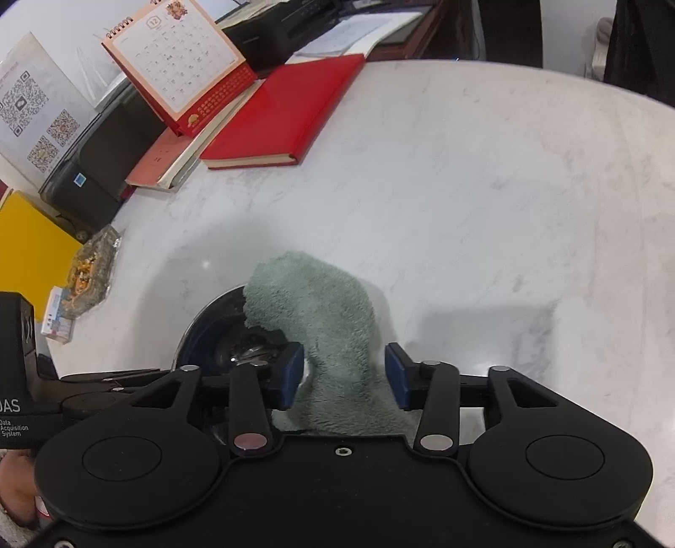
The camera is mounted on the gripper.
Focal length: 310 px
Say the depth of the surface at (291, 245).
~11.5 in
How far away does the cloth seen at (333, 337) sit from the point where this was shot?
~5.5 in
closer one? the surface at (515, 448) / the surface at (409, 326)
the surface at (515, 448)
